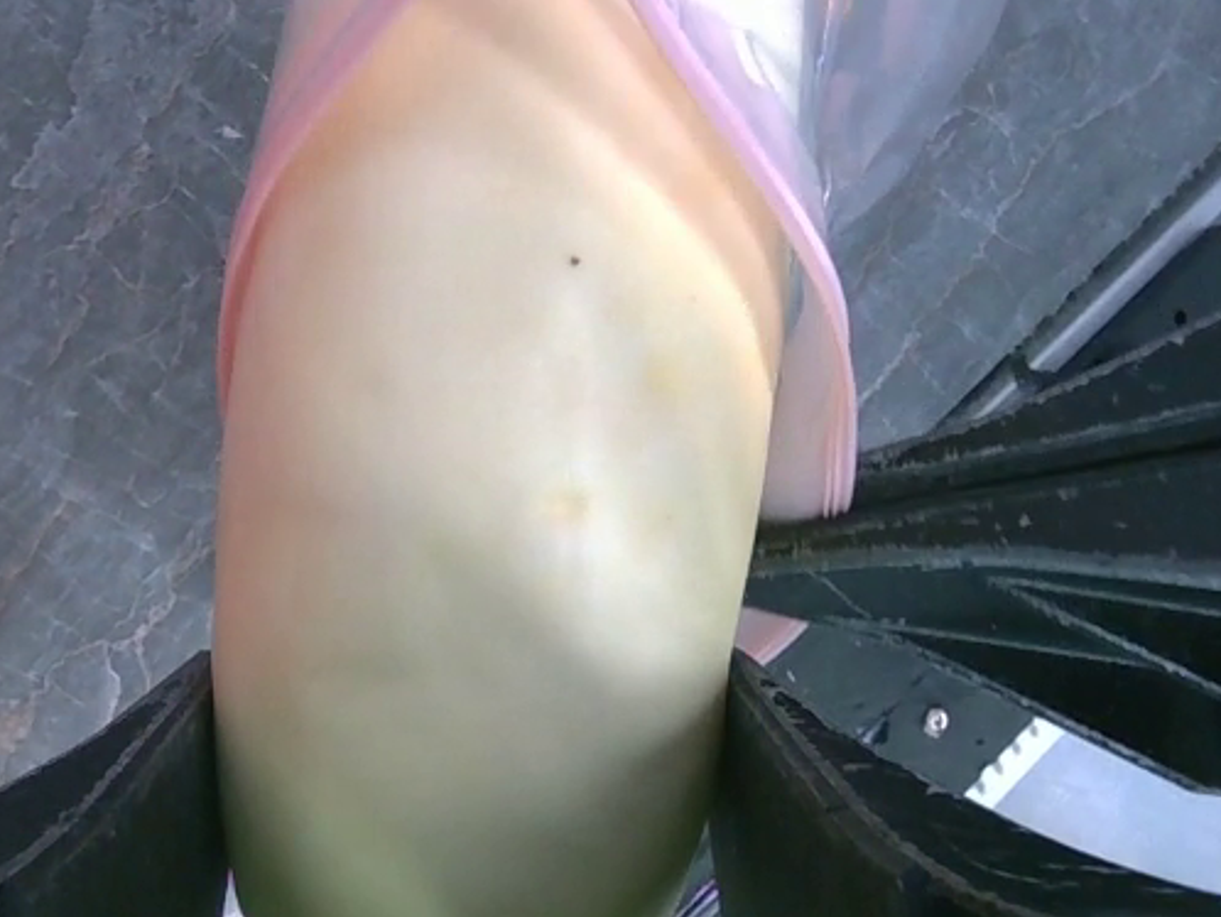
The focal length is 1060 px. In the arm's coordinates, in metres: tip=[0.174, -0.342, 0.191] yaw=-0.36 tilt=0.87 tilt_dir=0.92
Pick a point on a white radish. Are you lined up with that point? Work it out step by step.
White radish: pixel (511, 283)
Spot straight below the gripper: (473, 675)
Offset right in the image ≈ -0.009 m (measured parallel to the ground, though from here the point appears right of the landing spot)
Offset up in the image ≈ 0.047 m
Image right, in the arm's axes = (cos(yaw), sin(yaw)) = (cos(-0.36), sin(-0.36)) = (0.936, -0.352)
Image up, in the arm's axes = (-sin(yaw), cos(yaw)) = (0.352, 0.936)
Move = offset right × image right + offset up × image up = -0.009 × (0.936, -0.352) + 0.047 × (0.352, 0.936) = (0.008, 0.047) m
New position = tip + move = (0.174, -0.342) + (0.008, 0.047) = (0.182, -0.295) m
Distance to move = √(0.008² + 0.047²) = 0.048 m
Lined up (within 0.02 m)? 0.048 ≥ 0.02, so no
